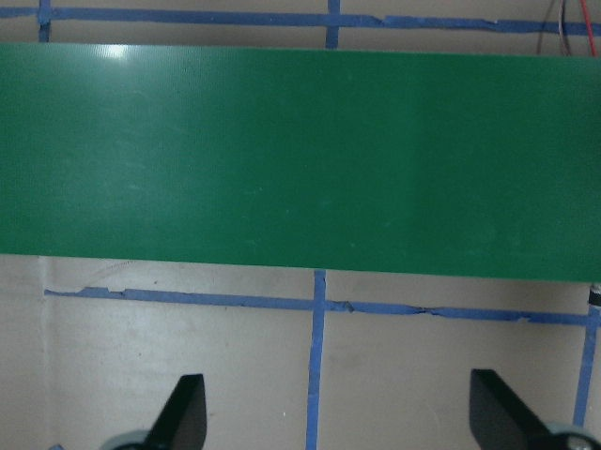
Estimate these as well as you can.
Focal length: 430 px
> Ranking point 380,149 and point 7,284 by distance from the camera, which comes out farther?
point 7,284
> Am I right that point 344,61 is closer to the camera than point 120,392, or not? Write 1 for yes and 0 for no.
1
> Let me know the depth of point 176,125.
roughly 30.6 cm
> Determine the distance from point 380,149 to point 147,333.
roughly 26.7 cm
